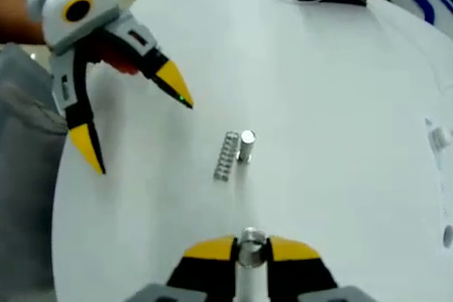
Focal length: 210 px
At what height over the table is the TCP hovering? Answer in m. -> 0.083
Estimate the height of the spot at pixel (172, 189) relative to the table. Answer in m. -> 0.000
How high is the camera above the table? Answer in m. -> 0.221
